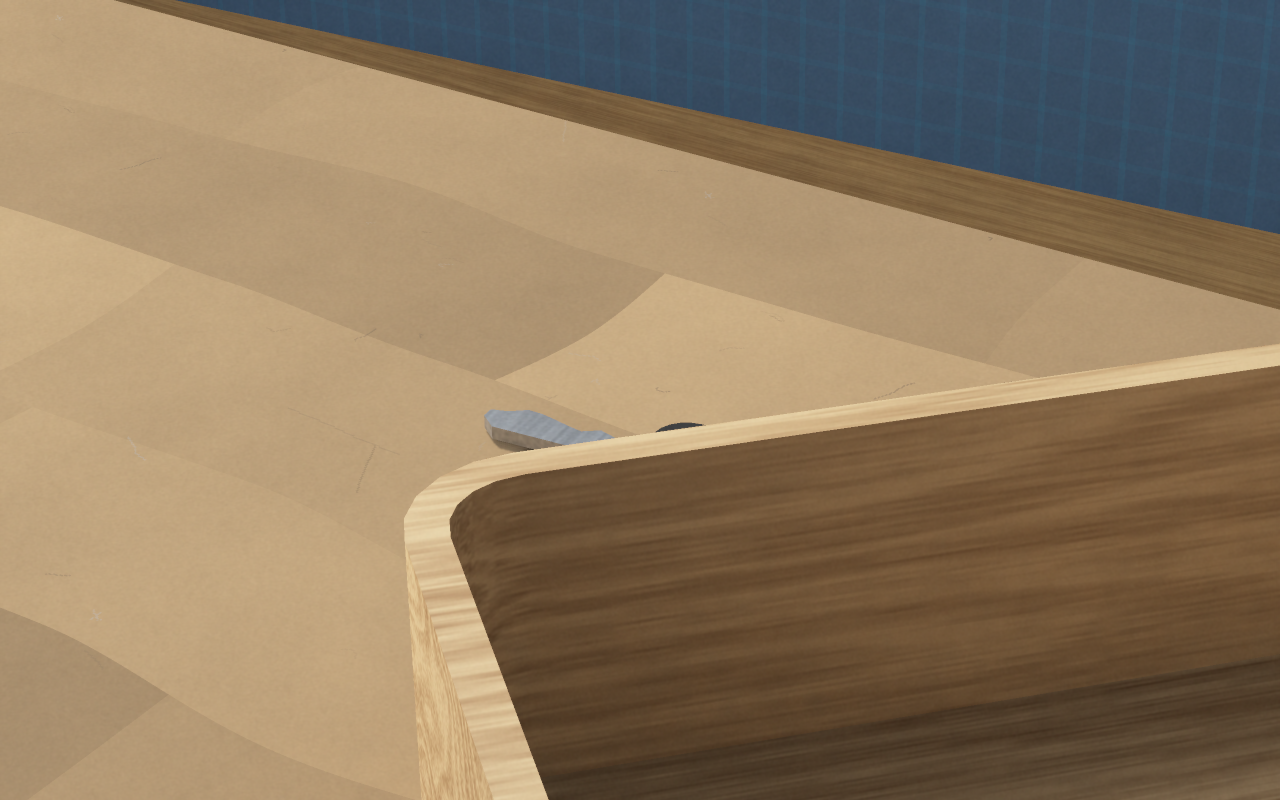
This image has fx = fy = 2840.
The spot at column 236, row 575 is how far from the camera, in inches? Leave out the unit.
17.3
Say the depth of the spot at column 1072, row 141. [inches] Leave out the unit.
107.0
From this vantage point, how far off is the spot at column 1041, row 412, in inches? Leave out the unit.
15.0
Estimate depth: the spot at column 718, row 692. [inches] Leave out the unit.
15.4
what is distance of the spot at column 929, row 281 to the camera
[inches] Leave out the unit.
20.6
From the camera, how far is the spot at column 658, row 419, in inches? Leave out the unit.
18.9
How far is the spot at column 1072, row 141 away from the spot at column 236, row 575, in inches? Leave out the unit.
92.2
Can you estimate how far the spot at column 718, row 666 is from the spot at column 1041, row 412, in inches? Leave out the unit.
2.2
